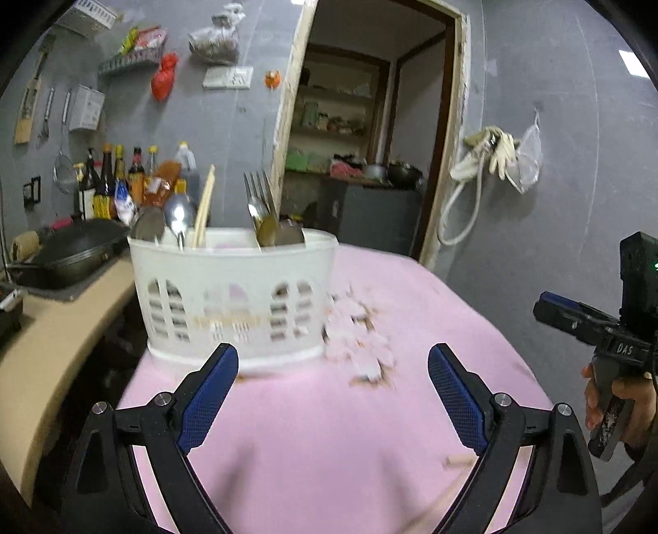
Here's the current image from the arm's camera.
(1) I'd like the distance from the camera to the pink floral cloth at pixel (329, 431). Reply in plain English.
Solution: Close to 177 mm.
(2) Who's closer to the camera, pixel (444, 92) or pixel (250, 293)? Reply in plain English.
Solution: It looks like pixel (250, 293) is nearer.
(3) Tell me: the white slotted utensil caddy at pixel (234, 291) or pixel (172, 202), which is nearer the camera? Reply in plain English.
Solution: The white slotted utensil caddy at pixel (234, 291) is the nearer one.
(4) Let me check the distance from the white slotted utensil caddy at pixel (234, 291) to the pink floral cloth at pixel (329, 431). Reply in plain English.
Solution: About 134 mm.
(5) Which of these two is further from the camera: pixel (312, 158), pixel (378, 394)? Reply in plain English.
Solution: Pixel (312, 158) is more distant.
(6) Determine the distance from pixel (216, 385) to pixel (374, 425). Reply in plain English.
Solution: Roughly 157 mm in a straight line.
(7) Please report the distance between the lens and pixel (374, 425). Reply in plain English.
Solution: I'd say 187 mm.
